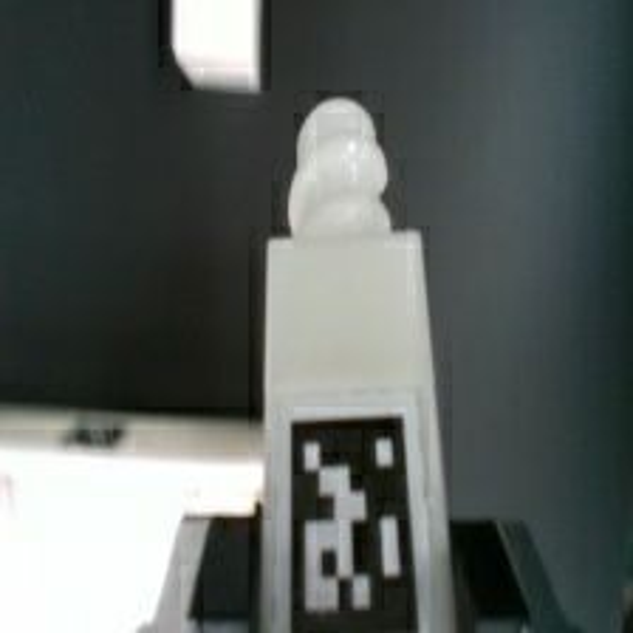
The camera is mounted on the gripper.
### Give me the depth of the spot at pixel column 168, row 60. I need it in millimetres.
205 millimetres

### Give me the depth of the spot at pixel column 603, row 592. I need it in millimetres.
228 millimetres

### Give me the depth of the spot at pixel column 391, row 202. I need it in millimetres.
214 millimetres

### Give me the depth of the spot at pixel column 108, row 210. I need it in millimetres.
205 millimetres

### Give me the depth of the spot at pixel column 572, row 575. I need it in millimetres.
226 millimetres

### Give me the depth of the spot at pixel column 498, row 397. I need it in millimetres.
220 millimetres

